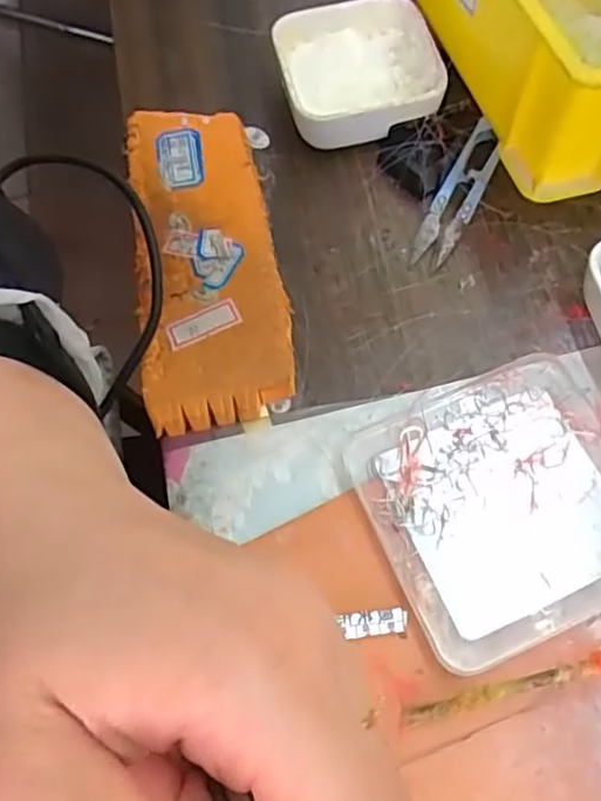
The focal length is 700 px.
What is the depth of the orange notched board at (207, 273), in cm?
35.0
